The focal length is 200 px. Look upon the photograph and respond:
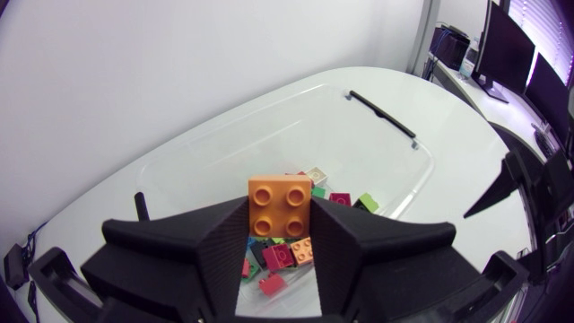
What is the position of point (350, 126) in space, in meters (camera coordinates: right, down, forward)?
(0.101, -0.028, 0.274)

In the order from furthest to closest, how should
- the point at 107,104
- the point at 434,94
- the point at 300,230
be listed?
the point at 434,94, the point at 107,104, the point at 300,230

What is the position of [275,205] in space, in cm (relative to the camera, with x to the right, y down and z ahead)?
(-0.1, 2.9, 9.9)

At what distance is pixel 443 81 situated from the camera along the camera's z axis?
3.025ft

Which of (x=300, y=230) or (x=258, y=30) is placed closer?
(x=300, y=230)

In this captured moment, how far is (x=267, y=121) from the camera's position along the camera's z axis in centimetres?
25.0

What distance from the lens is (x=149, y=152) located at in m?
0.443

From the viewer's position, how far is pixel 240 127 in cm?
23.1

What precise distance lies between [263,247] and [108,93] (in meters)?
0.414

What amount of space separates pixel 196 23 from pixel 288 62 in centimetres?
30.8

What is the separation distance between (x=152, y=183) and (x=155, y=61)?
289 mm

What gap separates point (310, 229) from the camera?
0.310ft

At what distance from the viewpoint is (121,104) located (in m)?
0.333

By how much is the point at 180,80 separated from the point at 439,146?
2.194 ft

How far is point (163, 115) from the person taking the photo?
1.391 feet

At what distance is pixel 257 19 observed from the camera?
0.426 metres

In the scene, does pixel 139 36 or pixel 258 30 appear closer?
pixel 139 36

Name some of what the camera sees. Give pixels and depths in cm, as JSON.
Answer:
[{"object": "brick", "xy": [280, 206], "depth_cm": 9.8}]
